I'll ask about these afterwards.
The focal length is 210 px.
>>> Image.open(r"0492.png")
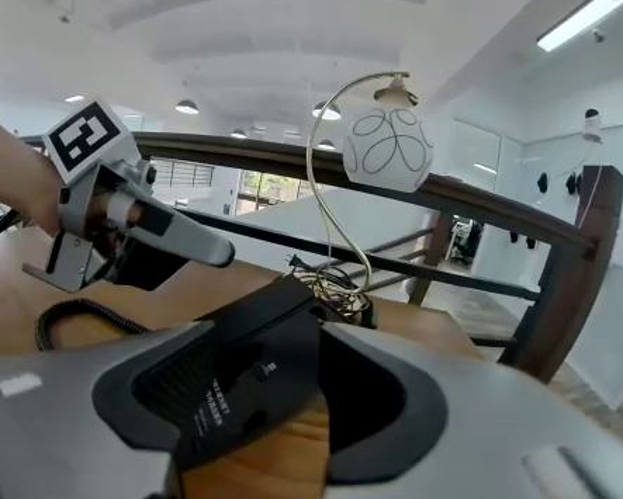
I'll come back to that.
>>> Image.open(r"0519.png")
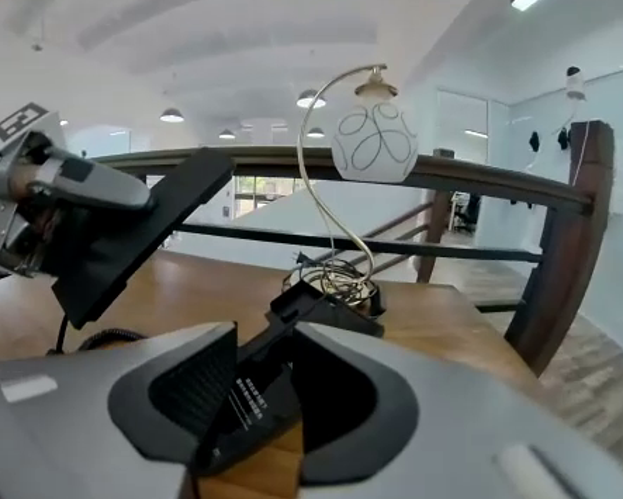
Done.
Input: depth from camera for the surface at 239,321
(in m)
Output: 0.33 meters
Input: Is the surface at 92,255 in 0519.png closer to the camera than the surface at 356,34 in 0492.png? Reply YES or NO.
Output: YES
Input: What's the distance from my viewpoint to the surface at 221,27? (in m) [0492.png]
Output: 2.45 meters
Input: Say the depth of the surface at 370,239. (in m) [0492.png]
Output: 2.13 meters
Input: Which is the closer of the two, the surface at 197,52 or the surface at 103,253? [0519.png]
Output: The surface at 103,253
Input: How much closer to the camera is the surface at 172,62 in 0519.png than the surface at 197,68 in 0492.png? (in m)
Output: 0.60 meters
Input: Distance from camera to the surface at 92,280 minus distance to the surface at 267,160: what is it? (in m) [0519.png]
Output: -0.40 meters
